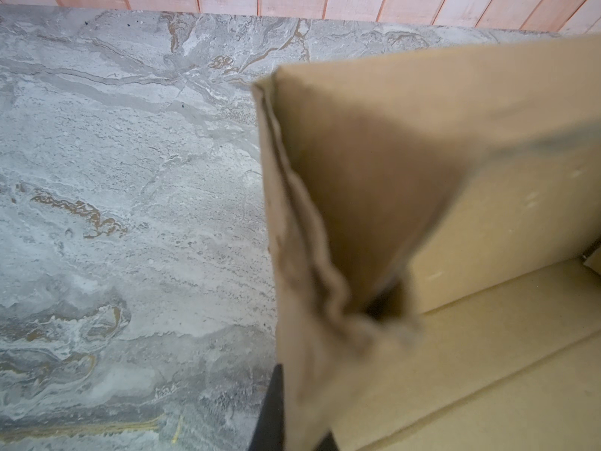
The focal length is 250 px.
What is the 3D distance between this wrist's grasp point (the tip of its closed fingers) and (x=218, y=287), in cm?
9.6

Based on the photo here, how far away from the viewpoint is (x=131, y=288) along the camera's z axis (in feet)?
0.534

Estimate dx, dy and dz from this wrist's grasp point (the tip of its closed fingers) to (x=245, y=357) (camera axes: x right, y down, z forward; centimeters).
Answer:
(-3.1, 2.6, 6.6)

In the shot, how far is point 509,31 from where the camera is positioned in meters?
0.357

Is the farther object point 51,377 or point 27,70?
point 27,70

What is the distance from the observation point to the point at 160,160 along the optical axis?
20.1 centimetres

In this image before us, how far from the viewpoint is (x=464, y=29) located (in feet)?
1.119

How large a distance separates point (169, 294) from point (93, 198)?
0.091 meters

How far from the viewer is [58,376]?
139 millimetres

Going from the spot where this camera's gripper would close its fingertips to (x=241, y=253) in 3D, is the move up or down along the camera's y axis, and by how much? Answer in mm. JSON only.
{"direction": "up", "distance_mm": 34}

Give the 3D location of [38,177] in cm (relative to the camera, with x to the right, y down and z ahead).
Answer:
(-19.4, -3.3, 18.0)

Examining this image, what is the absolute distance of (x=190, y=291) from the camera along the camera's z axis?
168mm

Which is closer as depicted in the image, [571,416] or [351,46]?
[571,416]

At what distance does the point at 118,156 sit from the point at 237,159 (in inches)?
3.66

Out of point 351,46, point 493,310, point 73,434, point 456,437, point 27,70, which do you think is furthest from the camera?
point 351,46

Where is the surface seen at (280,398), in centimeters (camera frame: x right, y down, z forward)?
(-0.6, 4.8, 7.3)

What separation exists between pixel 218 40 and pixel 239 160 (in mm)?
142

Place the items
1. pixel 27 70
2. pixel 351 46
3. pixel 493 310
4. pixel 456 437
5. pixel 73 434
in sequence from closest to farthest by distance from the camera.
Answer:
pixel 73 434, pixel 456 437, pixel 493 310, pixel 27 70, pixel 351 46

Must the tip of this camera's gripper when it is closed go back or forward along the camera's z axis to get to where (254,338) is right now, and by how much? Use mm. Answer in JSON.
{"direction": "forward", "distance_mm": 71}

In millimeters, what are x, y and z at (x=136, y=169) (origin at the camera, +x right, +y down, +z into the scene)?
(-129, -41, 195)

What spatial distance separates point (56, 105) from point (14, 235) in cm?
10.9

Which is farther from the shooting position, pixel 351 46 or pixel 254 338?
pixel 351 46

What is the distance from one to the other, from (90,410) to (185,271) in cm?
8.7

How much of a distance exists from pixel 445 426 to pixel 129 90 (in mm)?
338

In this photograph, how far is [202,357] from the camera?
0.507 ft

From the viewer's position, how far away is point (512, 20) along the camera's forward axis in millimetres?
356

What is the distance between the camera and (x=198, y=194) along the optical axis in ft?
0.641
